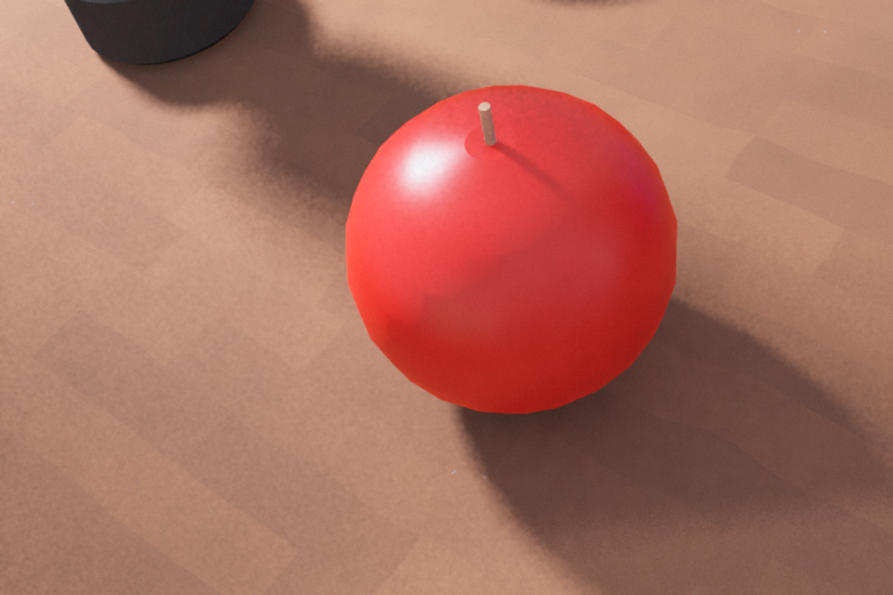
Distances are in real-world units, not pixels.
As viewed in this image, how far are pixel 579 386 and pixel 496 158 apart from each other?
5.5 cm

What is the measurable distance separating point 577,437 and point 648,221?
6.3 centimetres

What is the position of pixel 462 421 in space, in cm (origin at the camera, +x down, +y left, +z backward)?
(3.2, -0.4, -26.9)

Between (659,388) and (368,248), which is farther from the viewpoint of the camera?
(659,388)

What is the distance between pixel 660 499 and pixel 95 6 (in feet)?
0.836

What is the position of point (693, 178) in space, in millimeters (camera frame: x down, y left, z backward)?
(-35, -73, -306)

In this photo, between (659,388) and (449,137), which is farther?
(659,388)

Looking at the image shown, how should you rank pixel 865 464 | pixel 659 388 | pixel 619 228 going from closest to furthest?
pixel 619 228, pixel 865 464, pixel 659 388

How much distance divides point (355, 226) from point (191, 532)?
0.091 m

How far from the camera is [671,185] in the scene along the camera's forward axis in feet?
1.002

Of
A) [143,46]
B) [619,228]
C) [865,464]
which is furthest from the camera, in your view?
[143,46]

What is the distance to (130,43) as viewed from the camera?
0.369 m

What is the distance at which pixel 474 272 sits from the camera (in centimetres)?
21.5

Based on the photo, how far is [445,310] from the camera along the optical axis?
8.63 inches

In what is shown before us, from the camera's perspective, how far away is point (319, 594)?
246 millimetres

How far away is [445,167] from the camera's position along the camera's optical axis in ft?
0.731

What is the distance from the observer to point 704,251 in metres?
0.289

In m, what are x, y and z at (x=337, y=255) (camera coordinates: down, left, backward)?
(-0.013, 0.033, -0.311)

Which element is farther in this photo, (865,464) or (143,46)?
(143,46)

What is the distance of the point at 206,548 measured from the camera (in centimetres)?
25.9

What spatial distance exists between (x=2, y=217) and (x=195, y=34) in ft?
0.305

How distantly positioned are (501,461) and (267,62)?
0.609ft

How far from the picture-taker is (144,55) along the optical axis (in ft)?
1.225
